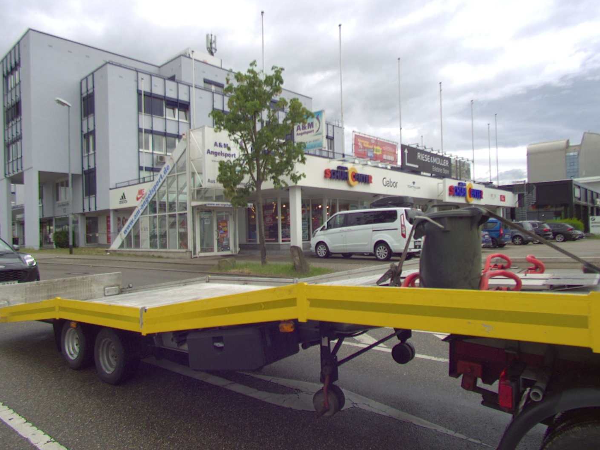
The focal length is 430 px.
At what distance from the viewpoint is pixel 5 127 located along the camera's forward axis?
3666 cm

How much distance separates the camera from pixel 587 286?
2422 millimetres

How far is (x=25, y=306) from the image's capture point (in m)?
6.09

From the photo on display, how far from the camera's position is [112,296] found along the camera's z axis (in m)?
7.21

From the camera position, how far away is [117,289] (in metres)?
7.26
